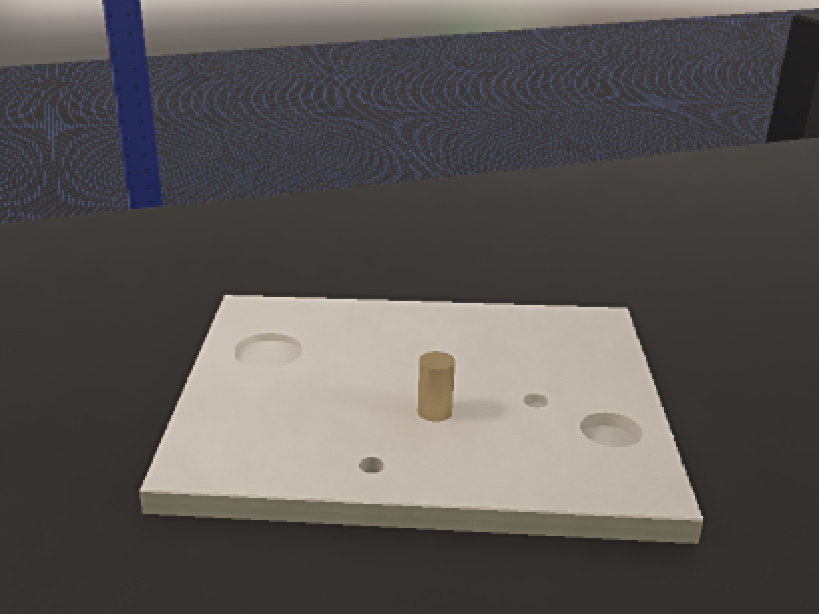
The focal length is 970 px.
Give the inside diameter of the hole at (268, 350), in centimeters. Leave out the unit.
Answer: 2.4
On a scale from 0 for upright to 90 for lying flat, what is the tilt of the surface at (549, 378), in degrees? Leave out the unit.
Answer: 90
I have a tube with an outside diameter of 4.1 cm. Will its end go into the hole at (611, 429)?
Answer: No.
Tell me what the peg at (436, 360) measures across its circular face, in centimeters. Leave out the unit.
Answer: 1.1
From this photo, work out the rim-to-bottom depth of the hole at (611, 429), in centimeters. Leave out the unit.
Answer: 0.5
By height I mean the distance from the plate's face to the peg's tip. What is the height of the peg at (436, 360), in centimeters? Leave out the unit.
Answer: 1.9
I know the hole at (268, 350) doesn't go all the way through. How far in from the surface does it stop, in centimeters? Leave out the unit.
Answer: 0.3
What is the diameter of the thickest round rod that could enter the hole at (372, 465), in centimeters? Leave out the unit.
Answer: 0.7
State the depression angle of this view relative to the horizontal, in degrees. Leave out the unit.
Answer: 27
